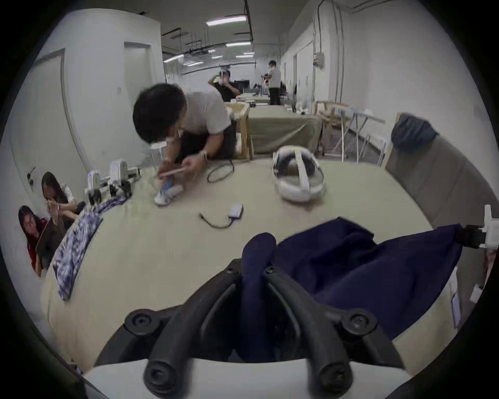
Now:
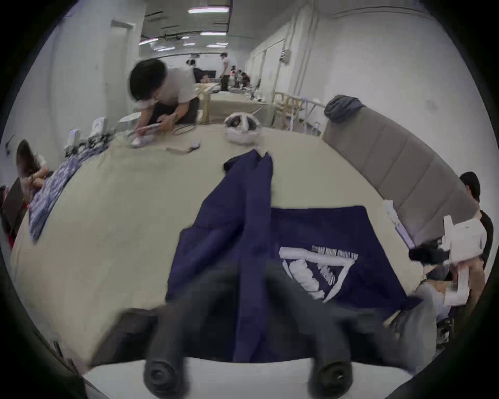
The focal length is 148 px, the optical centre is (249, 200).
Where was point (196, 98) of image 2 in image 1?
[231, 124]
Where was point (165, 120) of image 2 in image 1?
[193, 164]
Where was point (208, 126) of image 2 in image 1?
[251, 163]
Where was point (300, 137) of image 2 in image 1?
[361, 169]
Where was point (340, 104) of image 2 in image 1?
[411, 130]
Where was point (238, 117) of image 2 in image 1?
[291, 156]
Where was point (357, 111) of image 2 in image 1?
[431, 141]
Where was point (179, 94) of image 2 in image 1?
[208, 123]
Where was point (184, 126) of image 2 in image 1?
[220, 164]
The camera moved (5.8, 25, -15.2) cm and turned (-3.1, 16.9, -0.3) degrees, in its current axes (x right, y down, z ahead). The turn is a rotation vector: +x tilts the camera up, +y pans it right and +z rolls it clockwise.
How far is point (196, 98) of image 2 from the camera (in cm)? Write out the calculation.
Same point in image 1: (231, 124)
Lens distortion: too large to triangulate
Depth by eye ~ 92.2 cm
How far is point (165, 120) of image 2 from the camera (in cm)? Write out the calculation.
Same point in image 1: (193, 164)
Lens distortion: too large to triangulate
Depth by eye ~ 67.3 cm
